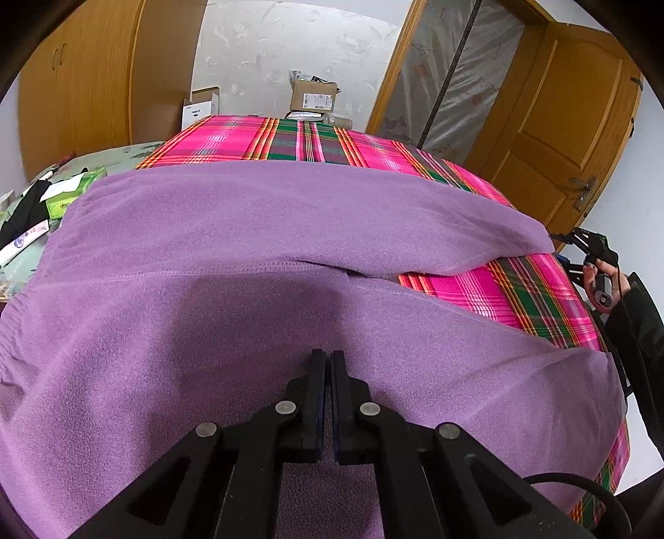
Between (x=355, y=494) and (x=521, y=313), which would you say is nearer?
(x=355, y=494)

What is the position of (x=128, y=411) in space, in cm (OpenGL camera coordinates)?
(-9.4, -5.7, -8.1)

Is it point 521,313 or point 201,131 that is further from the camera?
point 201,131

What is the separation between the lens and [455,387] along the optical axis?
13.0 centimetres

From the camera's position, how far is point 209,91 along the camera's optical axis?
850 millimetres

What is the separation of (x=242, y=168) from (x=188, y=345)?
0.190m

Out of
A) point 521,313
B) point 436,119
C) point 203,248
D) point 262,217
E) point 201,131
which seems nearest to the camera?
point 203,248

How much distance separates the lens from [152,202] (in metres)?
0.161

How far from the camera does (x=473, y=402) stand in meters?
0.125

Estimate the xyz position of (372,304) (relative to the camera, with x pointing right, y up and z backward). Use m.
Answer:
(0.027, -0.009, -0.159)

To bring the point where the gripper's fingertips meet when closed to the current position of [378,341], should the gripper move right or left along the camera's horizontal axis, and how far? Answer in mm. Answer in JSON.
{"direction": "right", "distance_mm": 28}

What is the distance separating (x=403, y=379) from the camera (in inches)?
5.14

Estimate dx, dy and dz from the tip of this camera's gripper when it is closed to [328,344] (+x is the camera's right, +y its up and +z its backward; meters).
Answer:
(0.000, 0.006, -0.003)

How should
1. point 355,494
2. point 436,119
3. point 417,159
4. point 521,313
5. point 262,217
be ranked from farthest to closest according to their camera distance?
point 436,119 → point 417,159 → point 521,313 → point 262,217 → point 355,494

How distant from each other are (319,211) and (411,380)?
0.476ft

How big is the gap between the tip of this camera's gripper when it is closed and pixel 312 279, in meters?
0.049

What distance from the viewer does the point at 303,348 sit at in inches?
5.06

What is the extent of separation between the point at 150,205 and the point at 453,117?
1.797 m

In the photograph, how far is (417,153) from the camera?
48.6 centimetres

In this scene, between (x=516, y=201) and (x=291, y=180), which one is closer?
(x=291, y=180)

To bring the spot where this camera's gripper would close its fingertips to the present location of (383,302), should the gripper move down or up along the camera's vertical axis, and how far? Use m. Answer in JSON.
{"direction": "up", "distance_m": 0.027}

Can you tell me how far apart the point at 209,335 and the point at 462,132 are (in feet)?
6.217

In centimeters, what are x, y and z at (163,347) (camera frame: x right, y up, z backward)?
(-8.3, -2.8, -10.6)

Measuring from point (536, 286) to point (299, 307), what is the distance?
1.054 ft

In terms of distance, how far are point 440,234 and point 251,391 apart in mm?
216

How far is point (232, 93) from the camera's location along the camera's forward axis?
911 mm

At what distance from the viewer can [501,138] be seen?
108.2 centimetres
